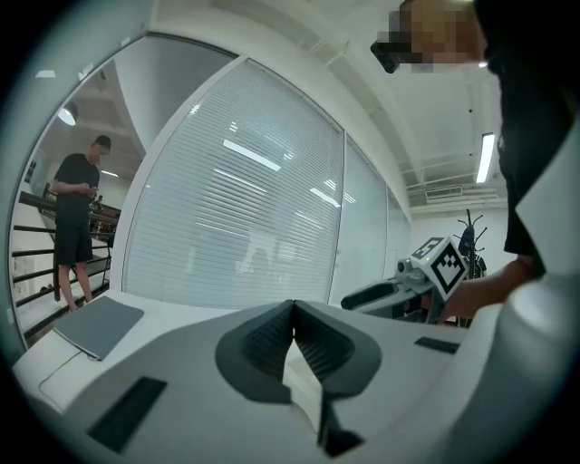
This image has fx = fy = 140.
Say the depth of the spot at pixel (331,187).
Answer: 92.9 cm
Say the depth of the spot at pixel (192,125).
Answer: 43.5 cm
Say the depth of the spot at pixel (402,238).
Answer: 214.9 cm
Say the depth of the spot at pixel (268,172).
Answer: 65.5 cm
